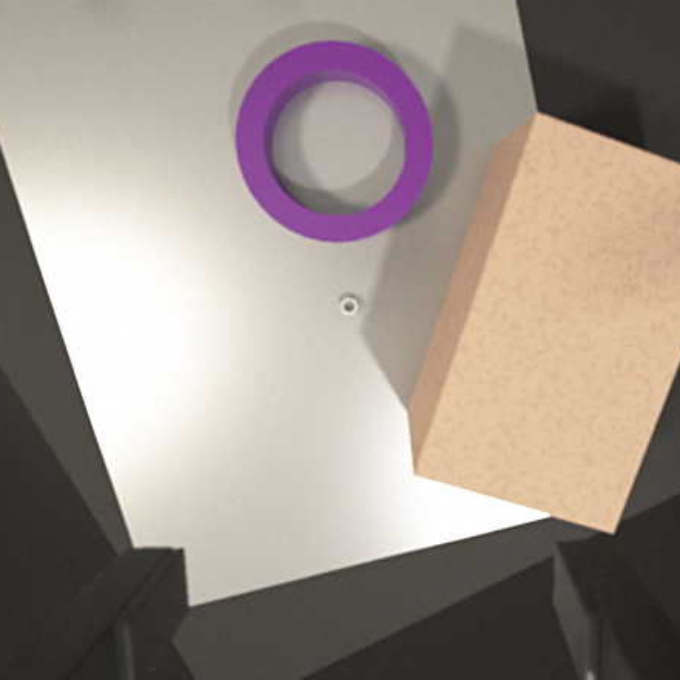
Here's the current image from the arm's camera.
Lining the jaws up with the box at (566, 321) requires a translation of 73 millimeters to the right and 17 millimeters up.
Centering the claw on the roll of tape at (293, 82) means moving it 60 millimeters to the left and 135 millimeters up.
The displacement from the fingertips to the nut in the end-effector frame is 32 millimeters to the left, 16 millimeters up and 249 millimeters forward.
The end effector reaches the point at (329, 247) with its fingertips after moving 47 millimeters to the left, 48 millimeters up and 253 millimeters forward.
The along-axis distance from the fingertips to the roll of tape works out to 229 millimeters.
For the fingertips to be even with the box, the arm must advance 166 millimeters.
